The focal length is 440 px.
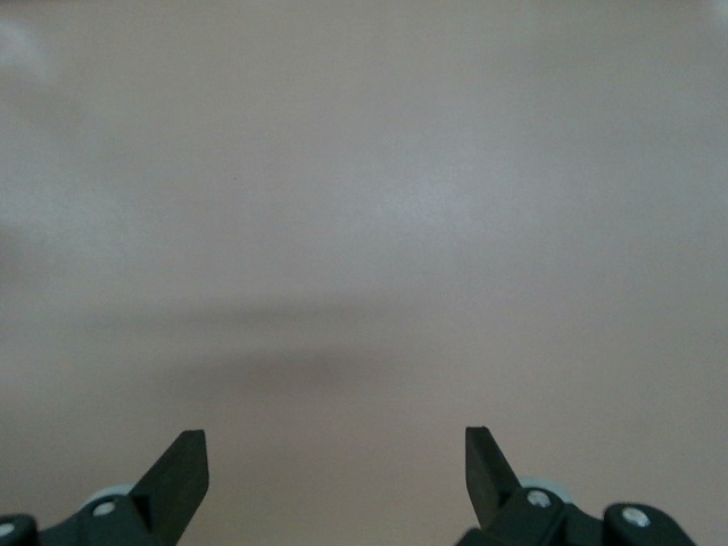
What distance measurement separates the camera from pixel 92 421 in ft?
2.14

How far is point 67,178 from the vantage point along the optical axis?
631 mm

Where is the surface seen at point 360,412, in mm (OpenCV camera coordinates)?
(-10, 204, 652)

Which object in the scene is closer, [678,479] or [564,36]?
[564,36]

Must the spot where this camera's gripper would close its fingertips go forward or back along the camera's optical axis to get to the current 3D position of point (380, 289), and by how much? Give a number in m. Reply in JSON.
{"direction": "forward", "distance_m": 0.477}

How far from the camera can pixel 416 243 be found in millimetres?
637

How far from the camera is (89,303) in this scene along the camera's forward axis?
0.64m

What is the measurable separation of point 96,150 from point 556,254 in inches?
26.88

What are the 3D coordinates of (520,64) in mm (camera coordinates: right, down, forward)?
(218, -299, 621)

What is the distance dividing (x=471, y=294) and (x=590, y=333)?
18.8 cm

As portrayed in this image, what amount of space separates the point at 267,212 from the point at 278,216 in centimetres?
1.6

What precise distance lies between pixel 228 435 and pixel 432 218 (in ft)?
1.45

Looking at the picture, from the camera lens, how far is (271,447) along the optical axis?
65.6 centimetres

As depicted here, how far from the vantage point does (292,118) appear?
625 millimetres

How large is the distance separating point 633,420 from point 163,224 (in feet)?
2.47

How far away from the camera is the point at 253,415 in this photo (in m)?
0.65

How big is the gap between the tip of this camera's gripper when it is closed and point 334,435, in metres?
0.52

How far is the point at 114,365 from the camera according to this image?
0.65 m

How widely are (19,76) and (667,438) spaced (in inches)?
42.64

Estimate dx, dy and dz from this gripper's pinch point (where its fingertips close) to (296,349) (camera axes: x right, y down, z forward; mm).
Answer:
(-92, 50, 482)

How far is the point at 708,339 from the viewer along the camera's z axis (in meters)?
0.65

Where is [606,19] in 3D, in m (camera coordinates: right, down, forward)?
(0.340, -0.361, 0.617)

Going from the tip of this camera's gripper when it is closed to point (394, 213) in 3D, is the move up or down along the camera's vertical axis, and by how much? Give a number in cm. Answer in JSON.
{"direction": "up", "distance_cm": 14.8}
